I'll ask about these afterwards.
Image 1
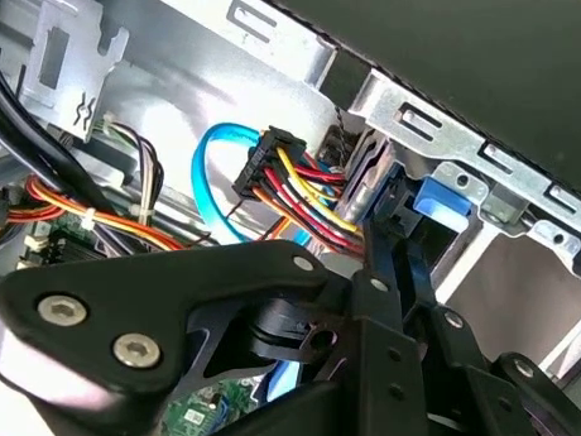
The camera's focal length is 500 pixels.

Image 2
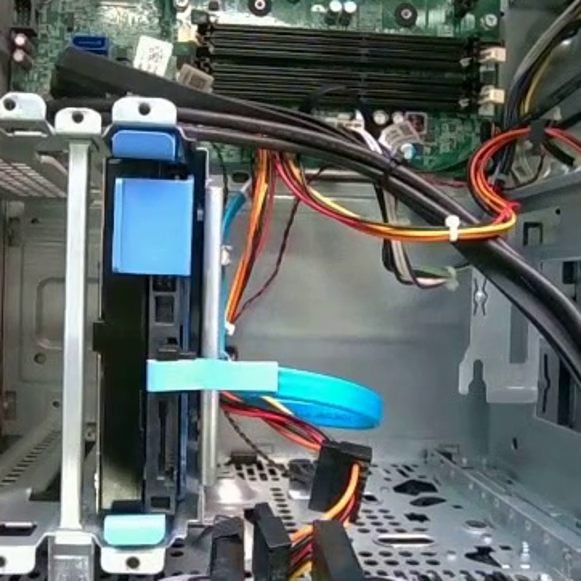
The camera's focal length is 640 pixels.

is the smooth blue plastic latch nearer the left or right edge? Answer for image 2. left
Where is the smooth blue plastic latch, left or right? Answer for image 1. right
